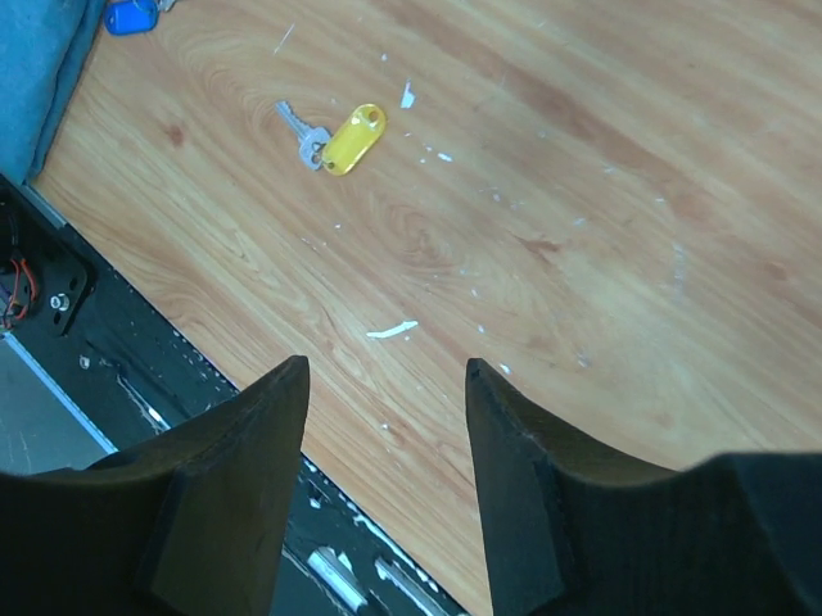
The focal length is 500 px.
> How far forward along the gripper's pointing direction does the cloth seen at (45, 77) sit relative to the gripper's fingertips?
27.7 centimeters or so.
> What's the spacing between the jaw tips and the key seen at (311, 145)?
approx 21.0 centimeters
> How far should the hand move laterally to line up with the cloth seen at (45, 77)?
Roughly 25.6 centimeters left.
